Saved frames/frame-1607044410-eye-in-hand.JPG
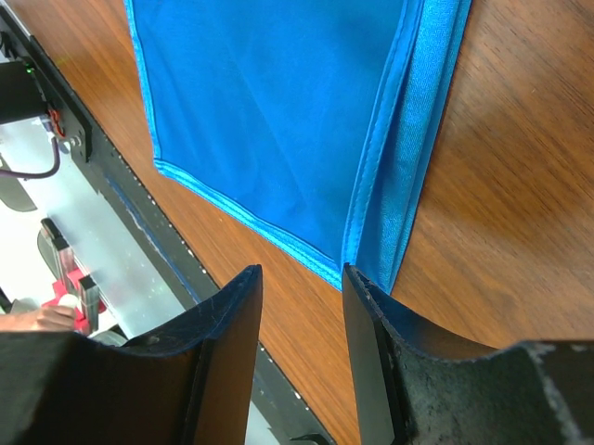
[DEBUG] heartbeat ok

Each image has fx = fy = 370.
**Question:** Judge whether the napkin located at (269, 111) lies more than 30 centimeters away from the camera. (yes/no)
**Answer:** no

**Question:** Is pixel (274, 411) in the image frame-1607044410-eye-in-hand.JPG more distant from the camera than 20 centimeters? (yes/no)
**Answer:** yes

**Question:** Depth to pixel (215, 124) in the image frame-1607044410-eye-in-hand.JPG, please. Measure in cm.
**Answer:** 25.0 centimeters

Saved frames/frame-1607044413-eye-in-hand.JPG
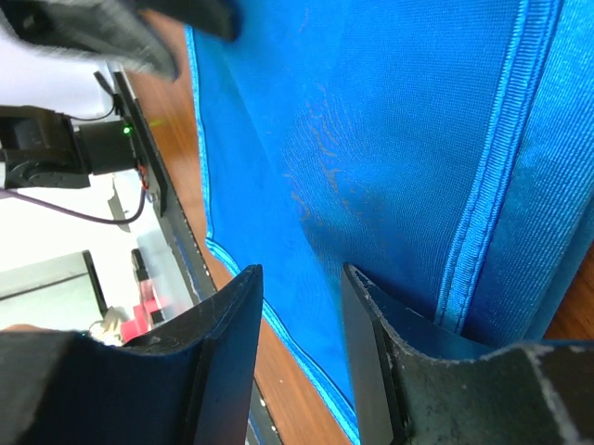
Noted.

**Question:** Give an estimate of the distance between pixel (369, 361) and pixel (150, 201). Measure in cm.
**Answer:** 51.7 centimeters

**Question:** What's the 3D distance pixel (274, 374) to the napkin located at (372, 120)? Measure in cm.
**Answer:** 22.7 centimeters

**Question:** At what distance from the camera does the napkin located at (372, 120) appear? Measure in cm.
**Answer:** 11.5 centimeters

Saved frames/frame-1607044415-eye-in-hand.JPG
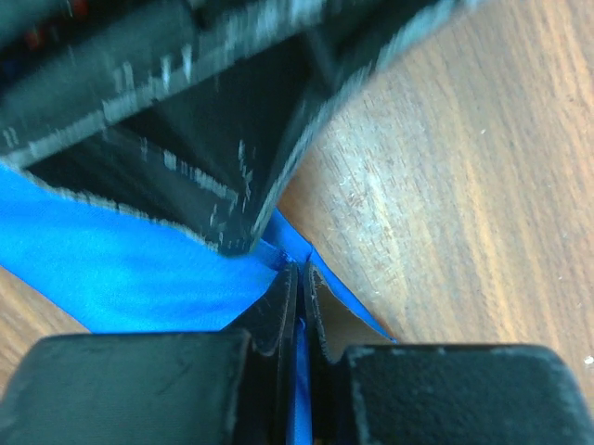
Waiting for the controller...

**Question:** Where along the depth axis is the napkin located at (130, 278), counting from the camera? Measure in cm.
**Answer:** 14.9 centimeters

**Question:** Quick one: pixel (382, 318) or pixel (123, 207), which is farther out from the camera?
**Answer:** pixel (382, 318)

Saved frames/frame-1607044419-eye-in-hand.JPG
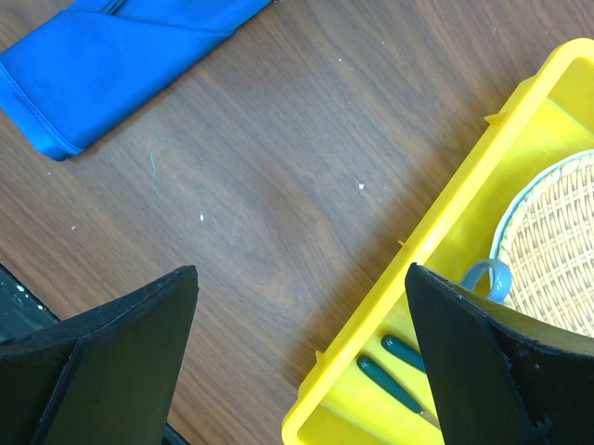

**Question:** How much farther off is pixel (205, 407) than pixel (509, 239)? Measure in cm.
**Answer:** 6.8 centimeters

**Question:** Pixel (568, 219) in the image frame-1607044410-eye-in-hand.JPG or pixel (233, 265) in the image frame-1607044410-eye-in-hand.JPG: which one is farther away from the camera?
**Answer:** pixel (233, 265) in the image frame-1607044410-eye-in-hand.JPG

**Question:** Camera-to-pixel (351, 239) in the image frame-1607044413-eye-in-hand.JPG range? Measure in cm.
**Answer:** 14.3 centimeters

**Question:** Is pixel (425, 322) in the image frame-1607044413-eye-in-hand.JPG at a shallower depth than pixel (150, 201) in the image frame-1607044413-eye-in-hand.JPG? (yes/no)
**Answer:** yes

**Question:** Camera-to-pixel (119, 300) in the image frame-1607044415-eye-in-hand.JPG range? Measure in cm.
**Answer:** 15.2 centimeters

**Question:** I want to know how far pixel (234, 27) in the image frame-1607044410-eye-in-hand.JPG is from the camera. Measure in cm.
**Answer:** 19.7 centimeters

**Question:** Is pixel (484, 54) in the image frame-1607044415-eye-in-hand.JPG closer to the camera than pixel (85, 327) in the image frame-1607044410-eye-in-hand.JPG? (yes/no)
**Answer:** yes

